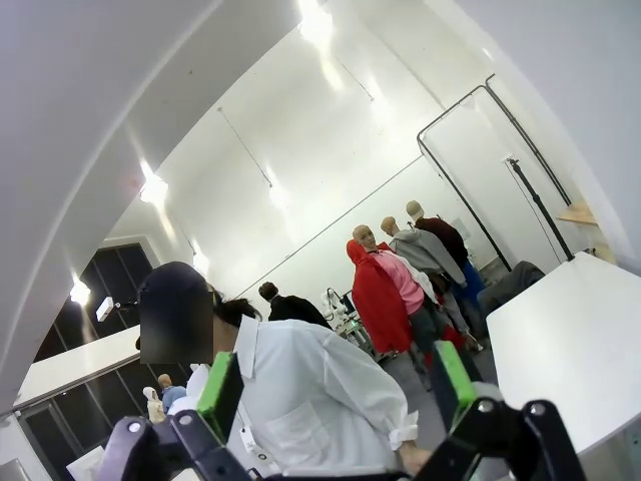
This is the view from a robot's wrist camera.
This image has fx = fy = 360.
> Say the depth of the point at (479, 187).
In this image, the depth of the point at (479, 187) is roughly 11.2 feet.
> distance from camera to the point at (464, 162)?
Along the camera's viewing axis, the point at (464, 162) is 11.3 feet out.
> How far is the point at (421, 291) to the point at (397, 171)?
A straight line from the point at (421, 291) to the point at (397, 171) would be 11.2 feet long.
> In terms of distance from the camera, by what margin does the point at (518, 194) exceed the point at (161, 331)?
From the viewpoint, the point at (518, 194) is farther than the point at (161, 331) by approximately 8.1 feet.
